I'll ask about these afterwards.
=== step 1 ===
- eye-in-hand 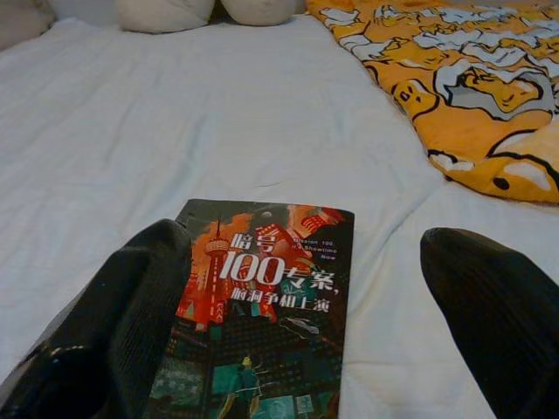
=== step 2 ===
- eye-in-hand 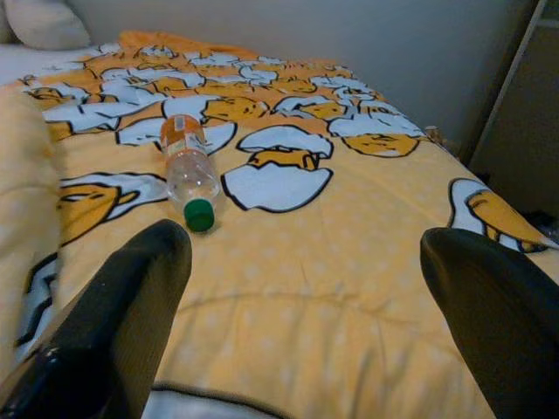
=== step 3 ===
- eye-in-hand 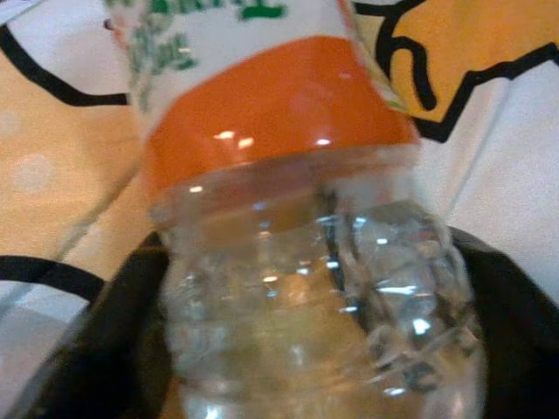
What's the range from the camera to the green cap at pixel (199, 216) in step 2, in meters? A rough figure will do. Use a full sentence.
The green cap at pixel (199, 216) in step 2 lies at roughly 0.31 m from the camera.

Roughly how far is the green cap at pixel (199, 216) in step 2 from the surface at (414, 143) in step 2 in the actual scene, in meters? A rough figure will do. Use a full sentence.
Measured point to point, the green cap at pixel (199, 216) in step 2 and the surface at (414, 143) in step 2 are 0.38 m apart.

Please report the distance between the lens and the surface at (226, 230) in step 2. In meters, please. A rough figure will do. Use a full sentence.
The surface at (226, 230) in step 2 has a depth from the camera of 0.33 m.

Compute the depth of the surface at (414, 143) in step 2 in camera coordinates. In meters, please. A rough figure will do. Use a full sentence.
In camera coordinates, the surface at (414, 143) in step 2 has a depth of 0.55 m.

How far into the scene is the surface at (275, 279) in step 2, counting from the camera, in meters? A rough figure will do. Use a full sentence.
The distance between the lens and the surface at (275, 279) in step 2 is 0.28 m.

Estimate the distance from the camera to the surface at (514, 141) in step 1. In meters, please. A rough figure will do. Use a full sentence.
In camera coordinates, the surface at (514, 141) in step 1 has a depth of 0.35 m.

